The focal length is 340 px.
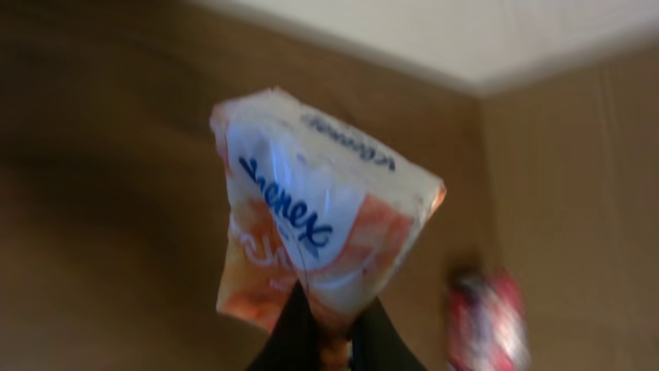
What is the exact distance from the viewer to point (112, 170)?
19.8 centimetres

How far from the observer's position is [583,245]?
19.60 inches

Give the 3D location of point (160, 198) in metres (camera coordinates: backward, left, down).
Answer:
(-0.214, 0.107, 0.009)

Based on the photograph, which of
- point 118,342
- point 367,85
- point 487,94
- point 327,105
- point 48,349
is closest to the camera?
point 48,349

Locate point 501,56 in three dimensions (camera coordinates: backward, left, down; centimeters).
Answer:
(-49.0, -25.9, -18.9)

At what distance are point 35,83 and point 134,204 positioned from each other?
0.266 feet

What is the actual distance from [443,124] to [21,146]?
1.602 ft

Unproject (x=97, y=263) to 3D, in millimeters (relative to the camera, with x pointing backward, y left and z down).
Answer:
(-186, 129, 45)

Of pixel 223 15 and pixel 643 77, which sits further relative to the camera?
pixel 643 77

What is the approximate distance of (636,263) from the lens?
45.5 centimetres

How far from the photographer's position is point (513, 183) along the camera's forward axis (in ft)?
1.87

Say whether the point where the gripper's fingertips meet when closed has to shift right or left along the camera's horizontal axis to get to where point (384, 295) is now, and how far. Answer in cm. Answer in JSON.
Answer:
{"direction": "right", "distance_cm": 6.3}

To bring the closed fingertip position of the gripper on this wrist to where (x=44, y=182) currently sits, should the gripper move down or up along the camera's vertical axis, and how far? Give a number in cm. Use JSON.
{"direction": "up", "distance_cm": 3.5}

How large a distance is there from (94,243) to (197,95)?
4.65 inches

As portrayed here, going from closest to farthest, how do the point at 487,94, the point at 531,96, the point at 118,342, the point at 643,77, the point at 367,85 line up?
the point at 118,342
the point at 367,85
the point at 643,77
the point at 531,96
the point at 487,94

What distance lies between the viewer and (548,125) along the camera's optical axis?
0.54 metres

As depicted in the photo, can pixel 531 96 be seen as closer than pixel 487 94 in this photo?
Yes

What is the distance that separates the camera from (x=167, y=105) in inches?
8.87

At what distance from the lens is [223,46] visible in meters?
0.26

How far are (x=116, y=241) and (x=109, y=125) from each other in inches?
2.75

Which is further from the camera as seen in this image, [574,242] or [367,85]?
[574,242]

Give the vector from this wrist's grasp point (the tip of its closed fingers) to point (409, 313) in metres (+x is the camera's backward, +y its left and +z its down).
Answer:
(-0.292, -0.096, 0.116)

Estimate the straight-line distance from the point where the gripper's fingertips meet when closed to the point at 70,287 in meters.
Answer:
0.16

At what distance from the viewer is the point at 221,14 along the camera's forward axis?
26.5 centimetres

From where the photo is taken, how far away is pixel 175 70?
0.763 ft

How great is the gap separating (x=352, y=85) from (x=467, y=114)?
0.31m
